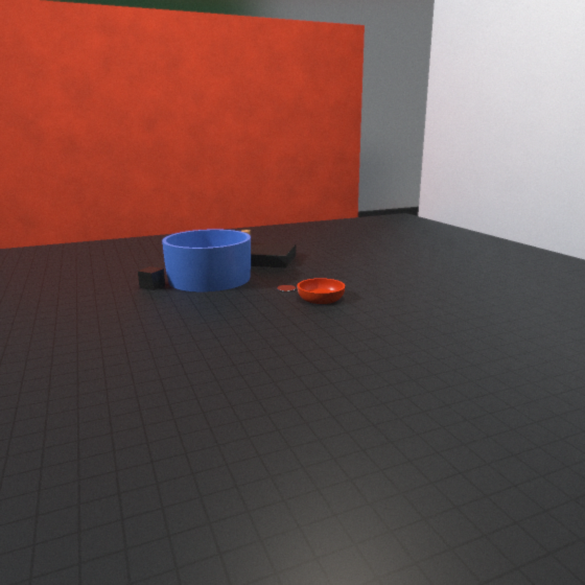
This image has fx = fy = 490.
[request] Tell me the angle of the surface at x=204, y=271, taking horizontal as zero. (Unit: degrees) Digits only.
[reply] 87
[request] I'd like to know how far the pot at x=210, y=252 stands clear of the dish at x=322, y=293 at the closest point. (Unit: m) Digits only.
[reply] 0.085
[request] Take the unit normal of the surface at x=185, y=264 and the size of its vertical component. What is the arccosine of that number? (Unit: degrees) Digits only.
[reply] 88
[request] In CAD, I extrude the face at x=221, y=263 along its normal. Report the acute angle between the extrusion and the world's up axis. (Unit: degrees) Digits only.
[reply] 88
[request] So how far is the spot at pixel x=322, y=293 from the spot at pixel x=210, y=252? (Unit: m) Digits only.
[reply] 0.152
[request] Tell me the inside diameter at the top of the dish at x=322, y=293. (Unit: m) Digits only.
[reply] 0.054
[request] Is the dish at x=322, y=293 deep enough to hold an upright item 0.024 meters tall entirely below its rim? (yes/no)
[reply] No
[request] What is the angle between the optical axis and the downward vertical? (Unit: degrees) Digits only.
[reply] 71
